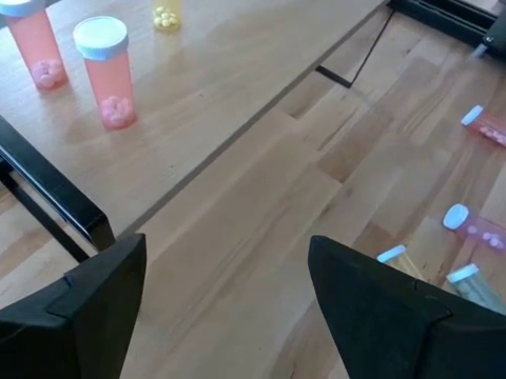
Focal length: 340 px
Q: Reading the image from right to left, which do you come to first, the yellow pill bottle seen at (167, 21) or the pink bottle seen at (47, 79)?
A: the yellow pill bottle
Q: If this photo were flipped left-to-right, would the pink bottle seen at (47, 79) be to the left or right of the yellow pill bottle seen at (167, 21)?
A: right
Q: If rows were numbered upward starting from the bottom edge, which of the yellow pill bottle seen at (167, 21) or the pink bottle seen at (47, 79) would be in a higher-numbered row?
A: the yellow pill bottle
